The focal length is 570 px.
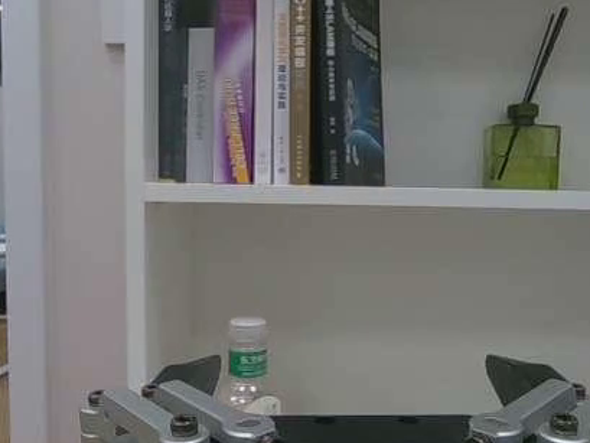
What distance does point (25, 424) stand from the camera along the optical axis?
80.8 cm

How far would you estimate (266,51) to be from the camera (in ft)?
1.965

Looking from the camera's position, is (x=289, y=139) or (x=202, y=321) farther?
(x=202, y=321)

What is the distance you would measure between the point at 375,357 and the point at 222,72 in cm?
43.7

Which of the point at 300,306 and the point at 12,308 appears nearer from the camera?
the point at 12,308

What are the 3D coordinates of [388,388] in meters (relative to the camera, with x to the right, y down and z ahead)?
(0.133, 0.237, 0.795)

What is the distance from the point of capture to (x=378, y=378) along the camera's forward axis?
0.794m

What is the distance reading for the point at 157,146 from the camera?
59.9cm

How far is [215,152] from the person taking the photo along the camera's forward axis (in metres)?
0.614

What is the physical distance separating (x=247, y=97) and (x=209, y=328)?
0.344 m

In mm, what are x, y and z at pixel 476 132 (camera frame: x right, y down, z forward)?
(249, -123, 771)

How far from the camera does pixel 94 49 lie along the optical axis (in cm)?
78.6

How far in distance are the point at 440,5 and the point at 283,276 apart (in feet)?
1.393

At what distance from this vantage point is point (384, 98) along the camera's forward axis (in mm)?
769

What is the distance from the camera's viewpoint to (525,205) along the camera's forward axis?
0.526 m

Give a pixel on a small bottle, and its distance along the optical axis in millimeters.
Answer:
(244, 360), 580 millimeters

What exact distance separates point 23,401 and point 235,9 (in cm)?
60.7

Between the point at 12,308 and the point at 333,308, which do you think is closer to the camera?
the point at 12,308
